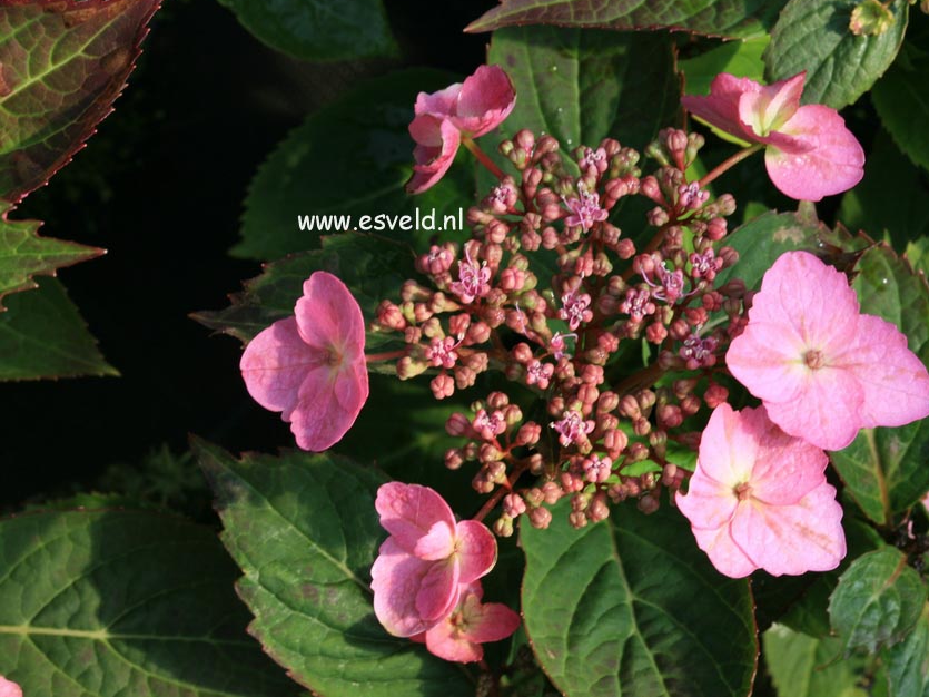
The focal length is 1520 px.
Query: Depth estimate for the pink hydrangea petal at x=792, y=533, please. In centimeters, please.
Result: The depth is 22.5 centimeters.
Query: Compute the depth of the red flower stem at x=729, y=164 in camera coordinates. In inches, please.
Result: Roughly 9.5 inches from the viewpoint.
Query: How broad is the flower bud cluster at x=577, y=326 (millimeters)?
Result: 49 millimeters wide.
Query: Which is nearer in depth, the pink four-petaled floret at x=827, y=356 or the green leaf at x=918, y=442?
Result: The closer one is the pink four-petaled floret.
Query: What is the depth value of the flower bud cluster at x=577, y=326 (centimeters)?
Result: About 23.3 centimeters.
